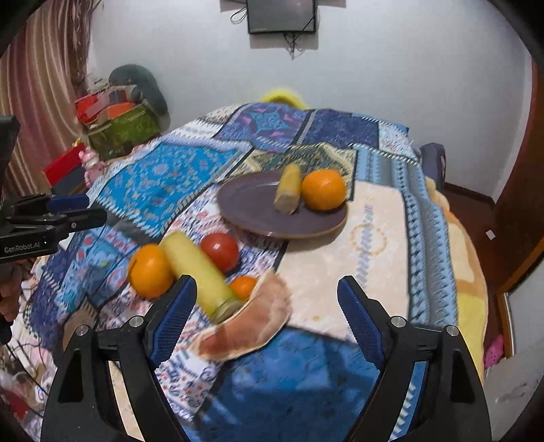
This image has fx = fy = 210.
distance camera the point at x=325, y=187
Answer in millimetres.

275 mm

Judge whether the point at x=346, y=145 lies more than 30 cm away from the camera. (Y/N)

Y

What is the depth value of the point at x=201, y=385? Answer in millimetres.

143 mm

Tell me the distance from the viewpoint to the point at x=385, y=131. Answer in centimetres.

46.4 cm

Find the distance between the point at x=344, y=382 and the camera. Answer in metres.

0.145 m

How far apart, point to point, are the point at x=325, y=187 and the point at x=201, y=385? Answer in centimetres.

27.4 cm

